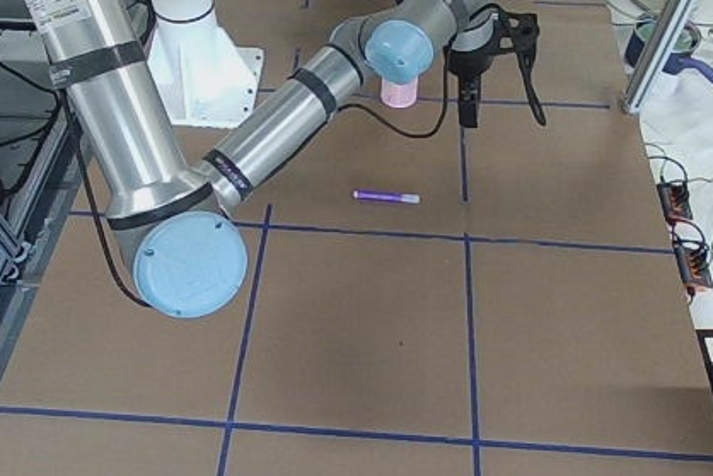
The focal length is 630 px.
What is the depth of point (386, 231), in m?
1.250
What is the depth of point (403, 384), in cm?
106.3
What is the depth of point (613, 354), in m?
1.095
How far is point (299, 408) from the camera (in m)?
1.040
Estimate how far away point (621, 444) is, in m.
1.007
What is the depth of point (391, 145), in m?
1.389
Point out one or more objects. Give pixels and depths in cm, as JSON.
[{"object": "dark blue pot with lid", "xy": [681, 58], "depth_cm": 162.8}]
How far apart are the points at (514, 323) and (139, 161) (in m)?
0.742
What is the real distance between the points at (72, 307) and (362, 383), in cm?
54.6
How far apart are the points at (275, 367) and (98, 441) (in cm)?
30.3
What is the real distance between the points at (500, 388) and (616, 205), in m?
0.492
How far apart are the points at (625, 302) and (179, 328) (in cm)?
80.9
